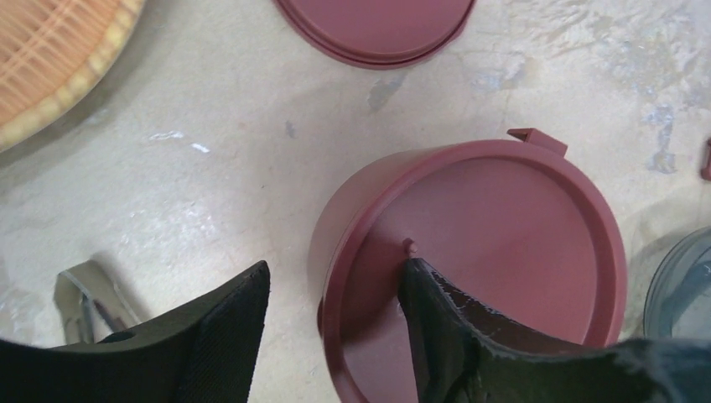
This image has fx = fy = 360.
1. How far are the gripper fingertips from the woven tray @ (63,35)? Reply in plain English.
The woven tray @ (63,35) lies roughly 17.9 centimeters from the fingertips.
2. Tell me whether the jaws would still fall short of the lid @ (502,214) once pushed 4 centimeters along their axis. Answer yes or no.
No.
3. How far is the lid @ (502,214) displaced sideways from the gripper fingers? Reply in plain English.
The lateral shift required before the jaws line up with the lid @ (502,214) is 7.1 centimeters right.
